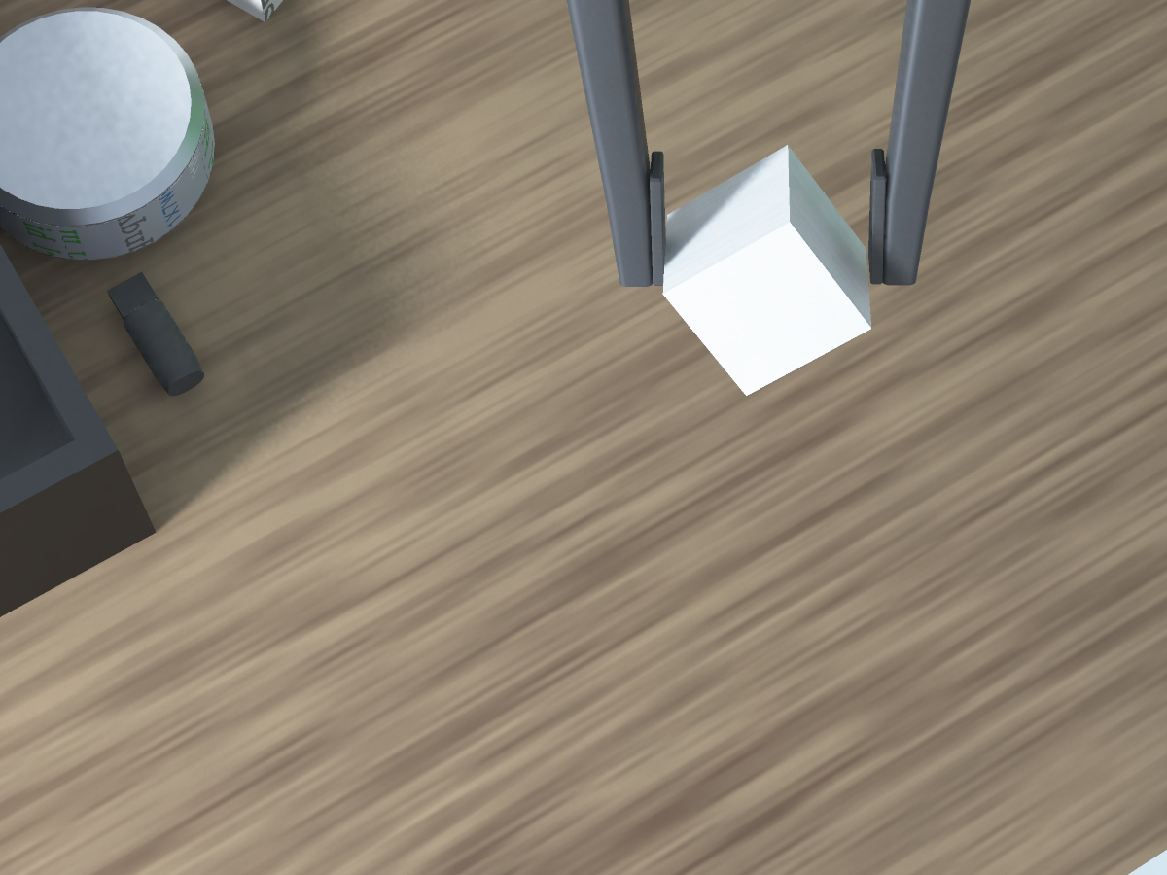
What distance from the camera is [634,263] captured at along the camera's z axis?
466mm

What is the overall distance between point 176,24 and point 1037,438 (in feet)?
1.120

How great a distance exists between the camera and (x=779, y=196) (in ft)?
1.502

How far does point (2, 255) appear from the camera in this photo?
74.8cm

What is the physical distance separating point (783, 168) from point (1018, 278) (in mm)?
385

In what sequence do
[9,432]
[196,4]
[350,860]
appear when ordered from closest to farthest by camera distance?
1. [350,860]
2. [9,432]
3. [196,4]

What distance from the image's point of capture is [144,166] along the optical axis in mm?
805

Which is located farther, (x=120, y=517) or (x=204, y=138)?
(x=204, y=138)

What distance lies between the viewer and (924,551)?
795 millimetres

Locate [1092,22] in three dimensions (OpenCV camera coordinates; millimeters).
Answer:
(186, -151, 872)

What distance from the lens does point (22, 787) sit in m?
0.762

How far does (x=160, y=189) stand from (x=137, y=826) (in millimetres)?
213

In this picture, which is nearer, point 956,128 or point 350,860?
point 350,860

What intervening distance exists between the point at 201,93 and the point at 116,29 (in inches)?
1.51

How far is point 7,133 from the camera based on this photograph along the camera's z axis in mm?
809

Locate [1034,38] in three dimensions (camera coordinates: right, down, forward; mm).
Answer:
(164, -145, 869)

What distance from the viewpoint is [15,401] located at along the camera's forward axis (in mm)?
808
